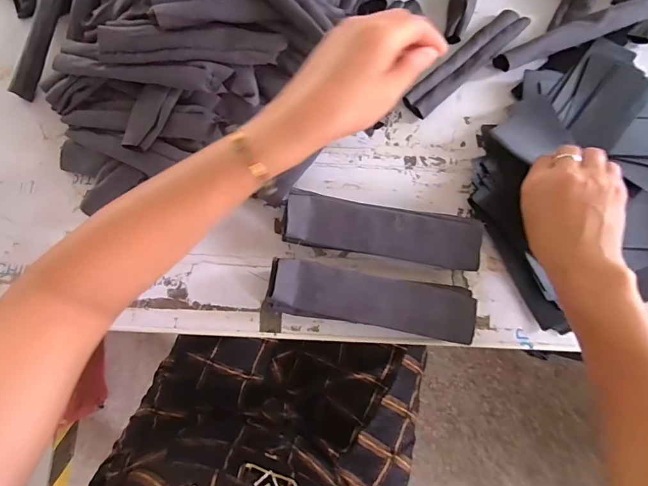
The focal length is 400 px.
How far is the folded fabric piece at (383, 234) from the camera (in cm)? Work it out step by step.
Edge pixels: (284, 214), (481, 248)
Physical size ≈ 20.0 cm
Apparent size = √((481 - 284)² + (248 - 214)²) = 200 px
Depth = focal length · physical size / apparent size = 400 · 20.0 / 200 = 40.0 cm
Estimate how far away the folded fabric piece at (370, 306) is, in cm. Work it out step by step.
Edge pixels: (269, 282), (476, 318)
Physical size ≈ 20.2 cm
Apparent size = √((476 - 269)² + (318 - 282)²) = 210 px
Depth = focal length · physical size / apparent size = 400 · 20.2 / 210 = 38.5 cm
